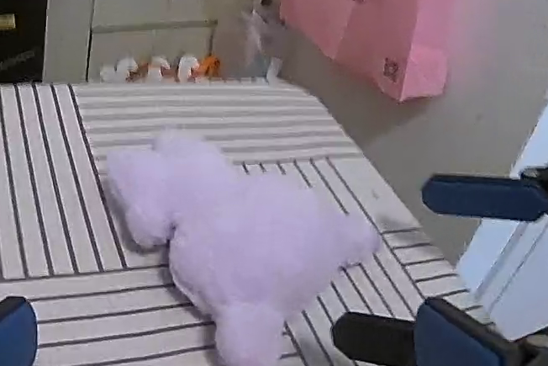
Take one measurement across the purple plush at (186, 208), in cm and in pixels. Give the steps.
Actual span: about 10.0 cm
Endpoints: (116, 151), (307, 305)
Span in pixels = sqrt((307 - 116)^2 + (305 - 151)^2) = 245 px
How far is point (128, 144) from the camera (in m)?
0.315
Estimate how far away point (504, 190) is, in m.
0.240
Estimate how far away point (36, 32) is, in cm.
80.1
